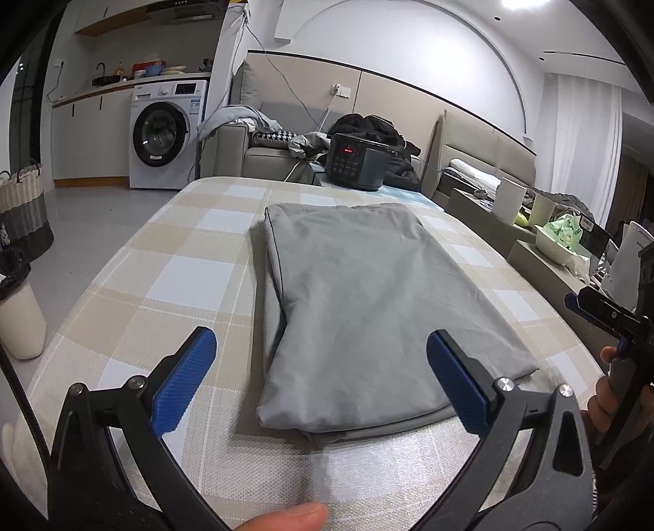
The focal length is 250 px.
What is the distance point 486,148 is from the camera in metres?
2.426

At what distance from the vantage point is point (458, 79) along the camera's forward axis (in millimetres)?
2035

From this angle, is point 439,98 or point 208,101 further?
point 439,98

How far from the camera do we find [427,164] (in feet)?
8.354

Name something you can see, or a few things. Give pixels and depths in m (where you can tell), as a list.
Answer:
- sofa (262, 155): 1.574 m
- grey garment (368, 311)
- checked tablecloth (172, 286)
- black cooker (356, 166): 1.062 m
- washing machine (166, 137): 1.539 m

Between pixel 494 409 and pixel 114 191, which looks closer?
pixel 494 409

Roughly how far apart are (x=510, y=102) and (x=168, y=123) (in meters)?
3.918

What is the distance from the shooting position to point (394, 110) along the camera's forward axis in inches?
87.58

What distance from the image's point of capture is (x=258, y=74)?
187.5cm

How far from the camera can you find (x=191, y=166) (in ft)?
5.542

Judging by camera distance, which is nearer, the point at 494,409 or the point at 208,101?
the point at 494,409

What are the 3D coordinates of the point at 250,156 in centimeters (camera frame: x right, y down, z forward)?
(-47.8, -69.3, 157.0)

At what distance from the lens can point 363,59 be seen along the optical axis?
192.7 cm

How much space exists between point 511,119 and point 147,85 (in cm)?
410.1

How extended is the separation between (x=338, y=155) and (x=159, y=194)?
1.558 meters

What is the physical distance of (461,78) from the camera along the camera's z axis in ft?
6.646

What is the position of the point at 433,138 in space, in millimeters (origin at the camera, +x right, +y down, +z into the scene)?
(1260, -1353, 2401)

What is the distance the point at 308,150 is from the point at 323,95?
986 millimetres
